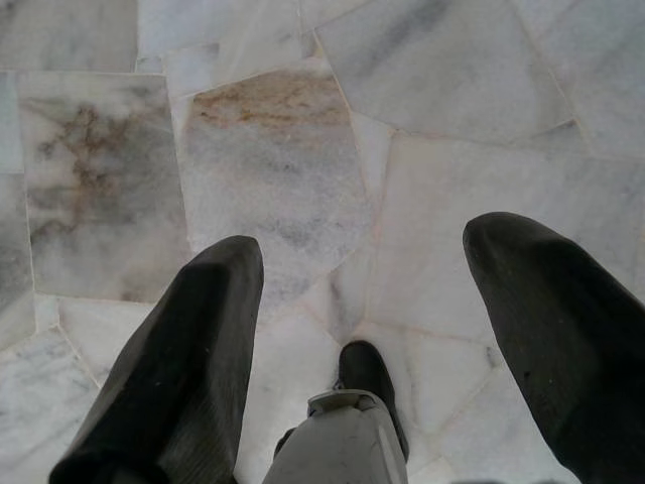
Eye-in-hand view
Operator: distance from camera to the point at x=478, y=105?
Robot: 659 millimetres
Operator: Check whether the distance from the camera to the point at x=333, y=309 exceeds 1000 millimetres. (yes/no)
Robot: no
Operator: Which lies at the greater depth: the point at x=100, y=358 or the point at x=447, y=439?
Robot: the point at x=100, y=358
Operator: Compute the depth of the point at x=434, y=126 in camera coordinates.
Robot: 664 millimetres
